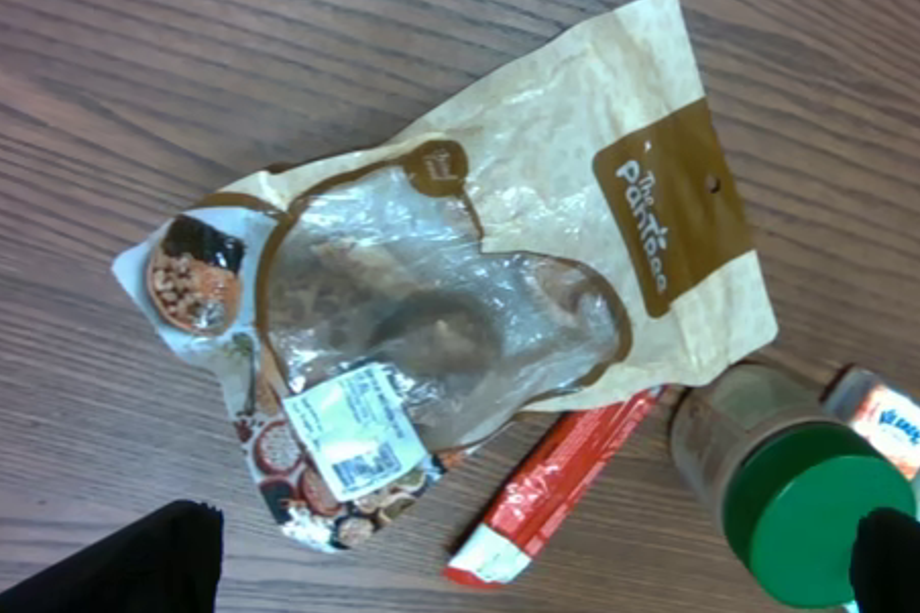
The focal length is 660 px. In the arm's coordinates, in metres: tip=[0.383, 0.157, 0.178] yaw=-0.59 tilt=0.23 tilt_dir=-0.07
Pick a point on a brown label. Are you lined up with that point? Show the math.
Brown label: at (660, 168)
Going straight down, the gripper lands at: (453, 258)
Error right in the picture ≈ 0.081 m
Error up in the picture ≈ 0.032 m
Picture right, in the arm's axes = (cos(yaw), sin(yaw)) = (cos(-0.59), sin(-0.59)) = (0.831, -0.556)
Picture up, in the arm's axes = (-sin(yaw), cos(yaw)) = (0.556, 0.831)
Move = error right × picture right + error up × picture up = 0.081 × (0.831, -0.556) + 0.032 × (0.556, 0.831) = (0.085, -0.018) m
Goal = tip + move = (0.383, 0.157) + (0.085, -0.018) = (0.468, 0.139) m
Distance to move = √(0.085² + (-0.018)²) = 0.087 m
Lined up (within 0.02 m)? 0.087 ≥ 0.02, so no
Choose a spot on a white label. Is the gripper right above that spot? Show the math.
White label: at (349, 418)
Going straight down, the gripper lands at: (453, 258)
Error right in the picture ≈ -0.043 m
Error up in the picture ≈ -0.056 m
Picture right, in the arm's axes = (cos(yaw), sin(yaw)) = (cos(-0.59), sin(-0.59)) = (0.831, -0.556)
Picture up, in the arm's axes = (-sin(yaw), cos(yaw)) = (0.556, 0.831)
Move = error right × picture right + error up × picture up = -0.043 × (0.831, -0.556) + (-0.056) × (0.556, 0.831) = (-0.067, -0.023) m
Goal = tip + move = (0.383, 0.157) + (-0.067, -0.023) = (0.316, 0.134) m
Distance to move = √((-0.067)² + (-0.023)²) = 0.071 m
Lined up (within 0.02 m)? 0.071 ≥ 0.02, so no
